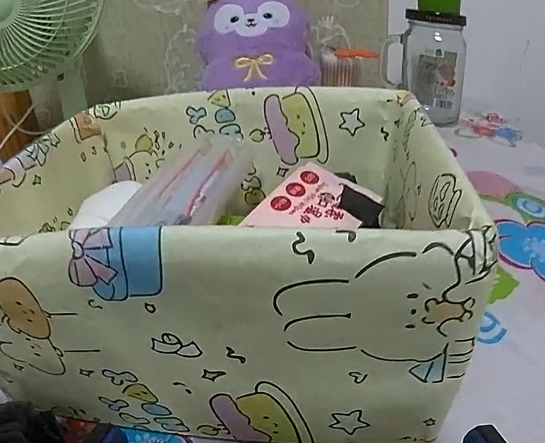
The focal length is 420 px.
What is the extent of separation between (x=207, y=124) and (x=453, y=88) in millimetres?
333

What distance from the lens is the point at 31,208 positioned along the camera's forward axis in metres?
0.182

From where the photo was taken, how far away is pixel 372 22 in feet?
1.771

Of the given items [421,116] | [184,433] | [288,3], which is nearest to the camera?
[184,433]

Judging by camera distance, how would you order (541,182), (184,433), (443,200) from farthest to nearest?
(541,182), (184,433), (443,200)

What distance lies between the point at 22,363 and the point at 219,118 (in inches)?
6.28

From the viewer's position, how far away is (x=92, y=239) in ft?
0.323

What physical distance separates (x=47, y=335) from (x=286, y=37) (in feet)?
1.442

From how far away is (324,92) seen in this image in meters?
0.217

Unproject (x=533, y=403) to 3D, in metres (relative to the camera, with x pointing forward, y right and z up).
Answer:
(0.146, 0.116, -0.075)

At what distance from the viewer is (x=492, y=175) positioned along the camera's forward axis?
0.346 meters

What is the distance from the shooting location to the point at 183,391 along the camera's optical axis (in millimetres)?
126

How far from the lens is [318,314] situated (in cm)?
10.1

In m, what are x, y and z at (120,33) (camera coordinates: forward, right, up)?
(0.553, -0.224, 0.290)

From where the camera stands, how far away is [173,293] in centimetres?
10.2

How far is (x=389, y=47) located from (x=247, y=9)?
17.5 cm

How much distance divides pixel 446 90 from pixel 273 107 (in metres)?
0.305

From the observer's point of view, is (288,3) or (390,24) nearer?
(288,3)

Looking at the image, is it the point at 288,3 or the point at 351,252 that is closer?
the point at 351,252

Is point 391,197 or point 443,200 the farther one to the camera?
point 391,197

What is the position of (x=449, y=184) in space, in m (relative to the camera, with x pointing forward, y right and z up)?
(0.118, 0.052, 0.013)

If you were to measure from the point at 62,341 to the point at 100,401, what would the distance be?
3.5 cm

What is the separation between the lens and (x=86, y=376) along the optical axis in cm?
12.5
